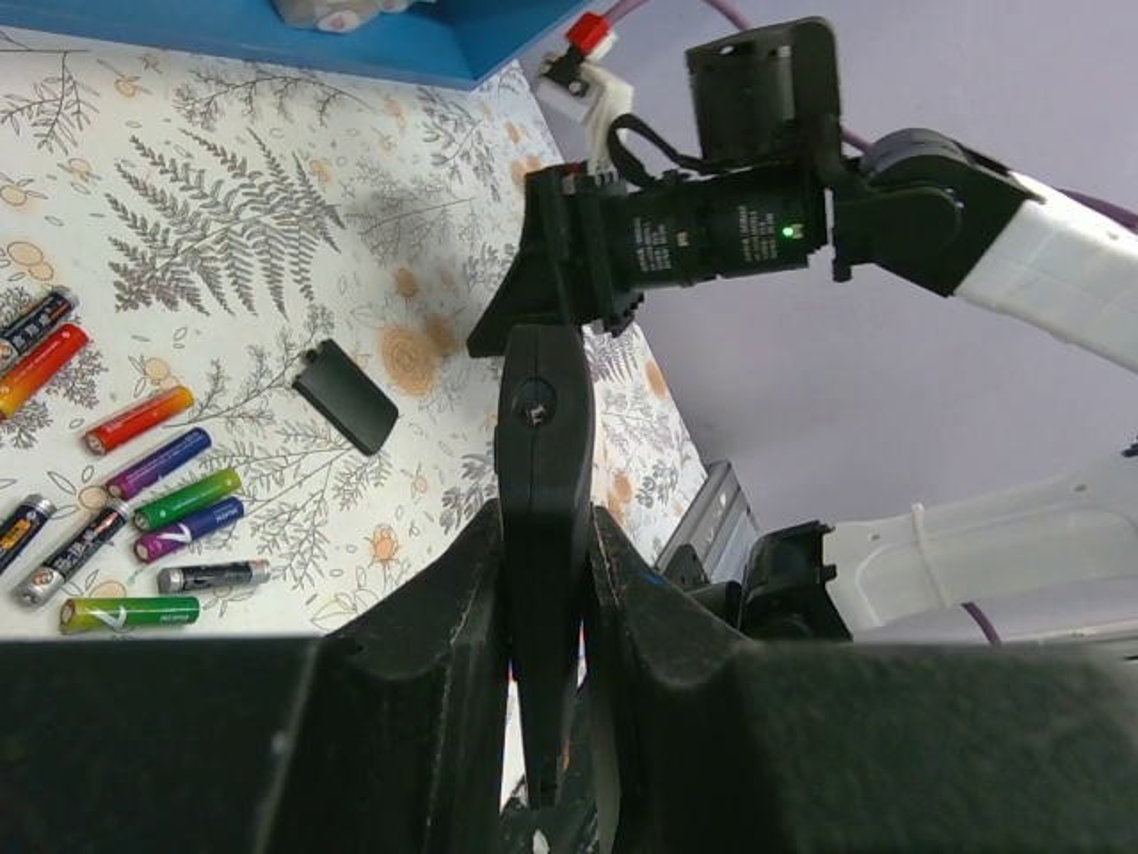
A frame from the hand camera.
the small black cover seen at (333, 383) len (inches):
2.3
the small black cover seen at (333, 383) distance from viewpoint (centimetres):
35.5
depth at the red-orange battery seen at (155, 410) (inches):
10.6
